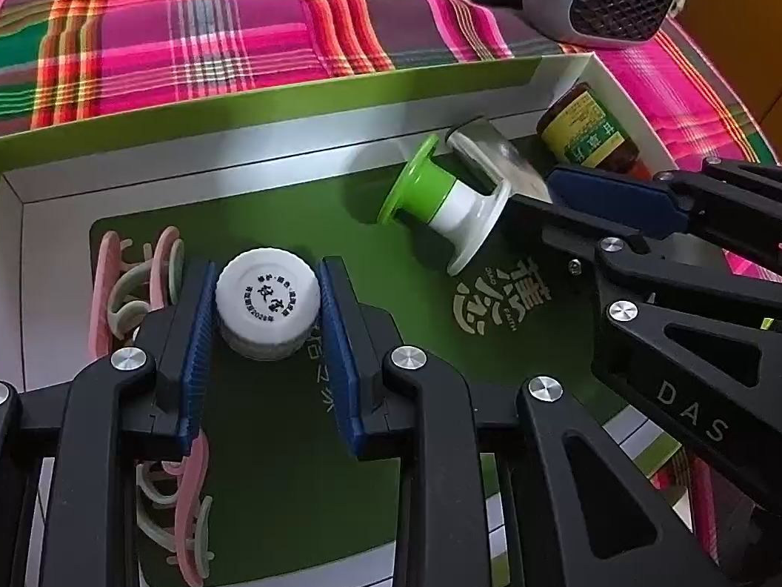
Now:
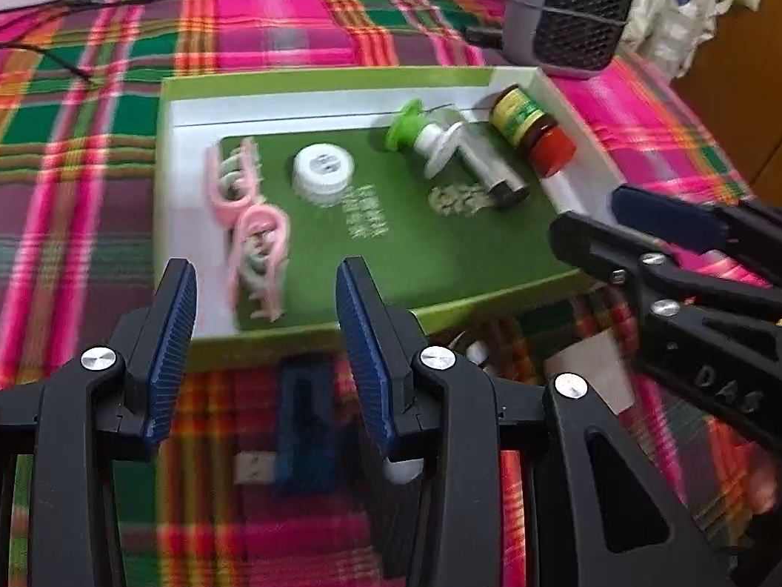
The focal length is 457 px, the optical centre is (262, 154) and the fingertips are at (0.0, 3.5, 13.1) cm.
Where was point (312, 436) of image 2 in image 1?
out of view
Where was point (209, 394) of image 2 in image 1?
out of view
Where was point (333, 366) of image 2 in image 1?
out of view
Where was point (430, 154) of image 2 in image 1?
[459, 244]
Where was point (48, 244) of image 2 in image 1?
out of view
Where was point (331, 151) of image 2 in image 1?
[279, 266]
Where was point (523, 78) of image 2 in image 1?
[577, 67]
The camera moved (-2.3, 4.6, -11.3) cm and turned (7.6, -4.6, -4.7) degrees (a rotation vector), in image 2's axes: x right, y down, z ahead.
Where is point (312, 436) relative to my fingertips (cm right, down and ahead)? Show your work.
Match in image 1: out of view, so can't triangulate
Estimated depth ≈ 13.5 cm
Right of the camera ≈ 1.7 cm
Down from the camera ≈ 9.7 cm
Offset = (right, down, depth) - fingertips = (1.7, 9.7, 13.5) - (0.0, 3.5, 13.1) = (1.7, 6.2, 0.4) cm
Between the fingers? no
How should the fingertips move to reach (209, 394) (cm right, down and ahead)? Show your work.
Match in image 1: out of view, so can't triangulate
Estimated depth ≈ 15.8 cm
Right of the camera ≈ -2.0 cm
Down from the camera ≈ 9.3 cm
Offset = (right, down, depth) - fingertips = (-2.0, 9.3, 15.8) - (0.0, 3.5, 13.1) = (-2.0, 5.8, 2.7) cm
Between the fingers? no
